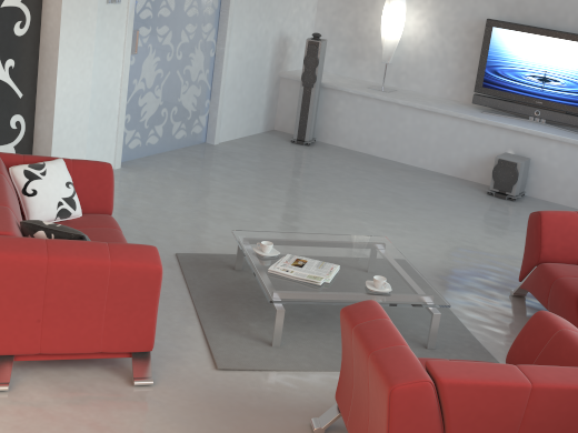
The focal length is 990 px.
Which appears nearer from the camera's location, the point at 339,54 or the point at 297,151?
the point at 297,151

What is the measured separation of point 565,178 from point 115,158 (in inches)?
165

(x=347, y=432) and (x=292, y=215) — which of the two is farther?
(x=292, y=215)

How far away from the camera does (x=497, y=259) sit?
7.66 m

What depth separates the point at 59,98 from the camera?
7.52m

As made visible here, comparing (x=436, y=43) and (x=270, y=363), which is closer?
(x=270, y=363)

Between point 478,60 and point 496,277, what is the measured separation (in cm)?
357

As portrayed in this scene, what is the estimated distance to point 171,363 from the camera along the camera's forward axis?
210 inches

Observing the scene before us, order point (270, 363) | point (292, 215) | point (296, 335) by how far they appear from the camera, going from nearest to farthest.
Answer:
point (270, 363) < point (296, 335) < point (292, 215)

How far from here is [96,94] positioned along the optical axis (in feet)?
26.8

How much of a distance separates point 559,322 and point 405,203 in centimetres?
409

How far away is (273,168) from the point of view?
935cm

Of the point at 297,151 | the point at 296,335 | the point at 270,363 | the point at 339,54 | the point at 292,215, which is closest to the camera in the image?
the point at 270,363

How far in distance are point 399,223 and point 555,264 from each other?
1.92 m

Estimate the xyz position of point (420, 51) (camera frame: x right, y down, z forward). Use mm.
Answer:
(1407, -1763, 10463)

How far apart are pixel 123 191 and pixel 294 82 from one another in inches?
126

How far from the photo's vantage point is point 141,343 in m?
5.09

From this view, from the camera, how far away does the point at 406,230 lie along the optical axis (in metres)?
8.05

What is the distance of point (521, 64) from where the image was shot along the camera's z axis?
9690 mm

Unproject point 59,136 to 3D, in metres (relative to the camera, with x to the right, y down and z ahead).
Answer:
(-1.79, -0.63, 7.64)

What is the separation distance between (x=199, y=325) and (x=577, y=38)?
5.35 meters

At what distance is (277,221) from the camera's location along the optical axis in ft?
25.7

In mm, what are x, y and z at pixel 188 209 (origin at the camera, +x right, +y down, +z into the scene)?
(-801, -59, 7846)
